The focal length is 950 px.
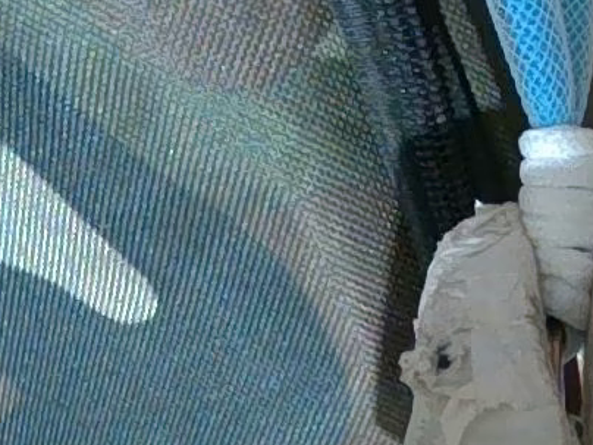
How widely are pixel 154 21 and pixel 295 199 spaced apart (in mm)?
30

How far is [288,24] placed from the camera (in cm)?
12.9

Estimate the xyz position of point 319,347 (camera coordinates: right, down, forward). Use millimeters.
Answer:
(4, 19, 144)

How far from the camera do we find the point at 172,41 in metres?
0.13

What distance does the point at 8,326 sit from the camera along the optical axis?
0.553ft

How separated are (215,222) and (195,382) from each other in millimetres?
30

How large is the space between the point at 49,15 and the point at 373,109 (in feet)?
0.15

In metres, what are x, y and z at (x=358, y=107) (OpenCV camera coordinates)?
(0.009, -0.015, 0.130)

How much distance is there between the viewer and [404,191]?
128 millimetres

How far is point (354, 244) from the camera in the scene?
0.14 m

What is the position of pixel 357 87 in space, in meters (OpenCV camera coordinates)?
(0.009, -0.018, 0.129)

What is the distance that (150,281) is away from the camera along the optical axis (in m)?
0.15

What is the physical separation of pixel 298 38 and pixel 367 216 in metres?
0.03

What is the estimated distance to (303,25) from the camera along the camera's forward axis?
129mm

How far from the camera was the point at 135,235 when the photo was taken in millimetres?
150

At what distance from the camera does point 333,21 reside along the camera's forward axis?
0.13 metres
